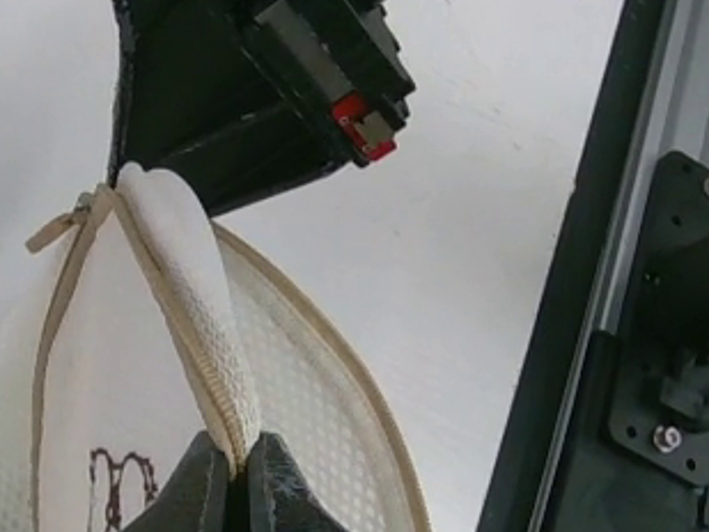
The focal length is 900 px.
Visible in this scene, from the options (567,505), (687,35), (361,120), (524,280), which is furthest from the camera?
(687,35)

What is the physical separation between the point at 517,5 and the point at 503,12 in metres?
0.013

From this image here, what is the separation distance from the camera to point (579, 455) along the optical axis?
0.471 meters

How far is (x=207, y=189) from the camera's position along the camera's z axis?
0.251m

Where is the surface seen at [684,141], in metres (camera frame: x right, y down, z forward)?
(0.203, -0.076, 0.594)

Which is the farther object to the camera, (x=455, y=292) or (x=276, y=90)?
(x=455, y=292)

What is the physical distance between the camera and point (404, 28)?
52.9 centimetres

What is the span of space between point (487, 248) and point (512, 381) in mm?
74

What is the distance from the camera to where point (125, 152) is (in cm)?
24.2

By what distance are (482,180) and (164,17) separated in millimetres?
321

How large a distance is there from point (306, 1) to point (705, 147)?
46.4 centimetres

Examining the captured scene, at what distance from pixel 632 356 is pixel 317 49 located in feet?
1.150

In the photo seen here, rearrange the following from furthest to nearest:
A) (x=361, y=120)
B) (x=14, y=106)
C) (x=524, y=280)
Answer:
(x=524, y=280) → (x=14, y=106) → (x=361, y=120)

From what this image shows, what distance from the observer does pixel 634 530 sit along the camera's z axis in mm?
469

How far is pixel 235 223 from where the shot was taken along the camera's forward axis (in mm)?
434

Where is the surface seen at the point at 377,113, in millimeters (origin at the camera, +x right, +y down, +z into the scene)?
(5, -35, 217)

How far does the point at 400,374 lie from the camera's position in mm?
446

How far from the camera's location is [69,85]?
1.384ft

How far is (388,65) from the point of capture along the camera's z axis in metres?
0.209

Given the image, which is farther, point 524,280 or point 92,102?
point 524,280

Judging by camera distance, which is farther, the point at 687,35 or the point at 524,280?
the point at 687,35

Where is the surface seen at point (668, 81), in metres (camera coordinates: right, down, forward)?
(0.197, -0.115, 0.607)

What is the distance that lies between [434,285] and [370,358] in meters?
0.058
